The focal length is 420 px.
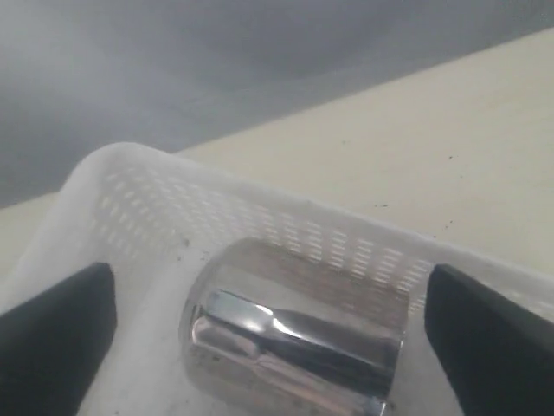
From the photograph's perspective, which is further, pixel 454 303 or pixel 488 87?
pixel 488 87

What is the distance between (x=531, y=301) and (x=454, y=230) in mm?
60

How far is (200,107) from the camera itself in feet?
1.01

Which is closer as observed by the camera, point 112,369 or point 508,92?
point 112,369

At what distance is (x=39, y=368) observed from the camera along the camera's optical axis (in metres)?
0.08

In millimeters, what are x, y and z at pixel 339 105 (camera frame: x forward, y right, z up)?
(277, 42, 54)

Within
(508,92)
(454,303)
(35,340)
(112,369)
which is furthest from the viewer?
(508,92)

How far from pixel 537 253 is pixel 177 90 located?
247 mm

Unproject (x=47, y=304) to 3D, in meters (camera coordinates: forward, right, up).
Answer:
(0.089, -0.047, -0.024)

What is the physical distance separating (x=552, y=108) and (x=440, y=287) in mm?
212

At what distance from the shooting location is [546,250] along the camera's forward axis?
8.80 inches

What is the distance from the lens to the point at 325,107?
10.91 inches

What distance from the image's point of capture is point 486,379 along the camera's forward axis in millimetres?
92

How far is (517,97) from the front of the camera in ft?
0.89

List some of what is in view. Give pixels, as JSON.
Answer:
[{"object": "cup", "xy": [299, 325]}]

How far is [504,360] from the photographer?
86 mm

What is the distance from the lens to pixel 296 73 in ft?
1.02
